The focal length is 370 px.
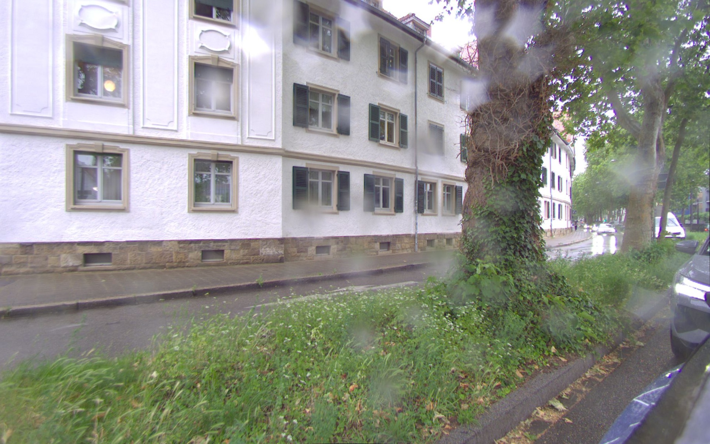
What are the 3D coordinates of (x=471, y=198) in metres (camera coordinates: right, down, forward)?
(1.67, -0.25, 5.07)

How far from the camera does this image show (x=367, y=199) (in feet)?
50.5

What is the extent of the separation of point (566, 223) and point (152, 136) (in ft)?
140

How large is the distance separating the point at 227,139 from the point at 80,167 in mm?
4310

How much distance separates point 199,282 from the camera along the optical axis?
8.95 metres

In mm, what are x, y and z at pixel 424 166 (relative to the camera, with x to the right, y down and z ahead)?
(3699, -2440, 18263)

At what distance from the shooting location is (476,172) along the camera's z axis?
503cm

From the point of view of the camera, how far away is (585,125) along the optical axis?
19021 mm

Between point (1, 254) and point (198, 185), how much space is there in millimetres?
5211

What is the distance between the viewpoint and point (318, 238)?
13.9 metres

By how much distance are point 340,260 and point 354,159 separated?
4.15 meters

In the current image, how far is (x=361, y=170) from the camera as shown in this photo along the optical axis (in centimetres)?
1526

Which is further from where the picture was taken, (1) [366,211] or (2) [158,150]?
(1) [366,211]

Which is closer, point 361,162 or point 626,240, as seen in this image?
point 626,240

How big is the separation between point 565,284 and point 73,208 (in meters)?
12.4

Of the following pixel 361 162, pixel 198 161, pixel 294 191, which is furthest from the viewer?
pixel 361 162

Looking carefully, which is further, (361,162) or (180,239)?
(361,162)

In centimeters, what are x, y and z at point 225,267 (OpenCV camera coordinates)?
(-392, 151, 1150)

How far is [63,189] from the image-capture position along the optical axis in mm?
10296

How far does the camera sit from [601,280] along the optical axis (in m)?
6.86

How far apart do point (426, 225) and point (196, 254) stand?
36.1 feet

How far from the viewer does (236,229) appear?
481 inches

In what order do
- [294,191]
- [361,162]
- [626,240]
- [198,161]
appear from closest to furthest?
[626,240] → [198,161] → [294,191] → [361,162]
